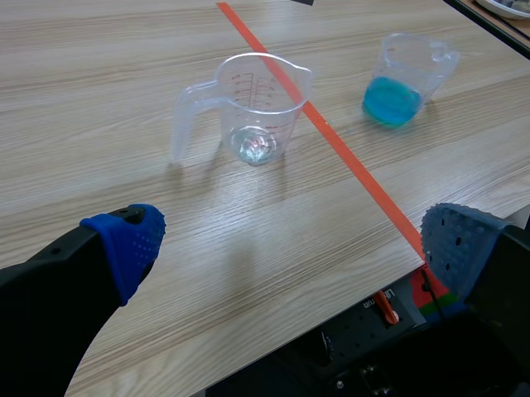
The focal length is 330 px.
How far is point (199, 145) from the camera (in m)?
0.371
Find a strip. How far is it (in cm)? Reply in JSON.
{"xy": [378, 193], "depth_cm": 37.5}
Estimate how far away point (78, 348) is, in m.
0.079
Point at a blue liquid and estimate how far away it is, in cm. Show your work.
Location: (392, 102)
Edges: (367, 90), (415, 114)
Apparent size = √((415 − 367)² + (114 − 90)²) = 54 px
Actual size ≈ 7.2 cm
Distance = focal length × actual size / apparent size = 330 × 7.2 / 54 = 44.0 cm
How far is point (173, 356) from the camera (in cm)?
24.8
